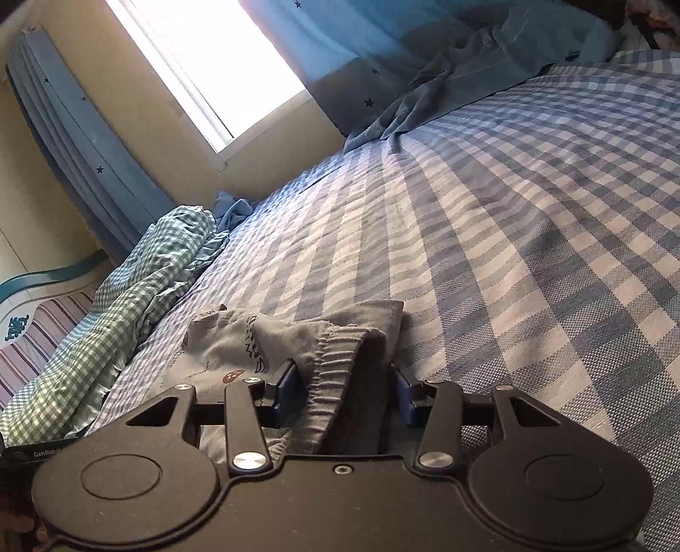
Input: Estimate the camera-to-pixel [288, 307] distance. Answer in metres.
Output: 0.301
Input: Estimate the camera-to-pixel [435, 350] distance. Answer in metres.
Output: 0.158
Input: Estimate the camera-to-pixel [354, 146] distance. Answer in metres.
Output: 0.896
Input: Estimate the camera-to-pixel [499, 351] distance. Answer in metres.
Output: 0.130
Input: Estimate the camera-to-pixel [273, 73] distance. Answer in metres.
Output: 1.013
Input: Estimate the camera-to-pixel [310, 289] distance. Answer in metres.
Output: 0.304
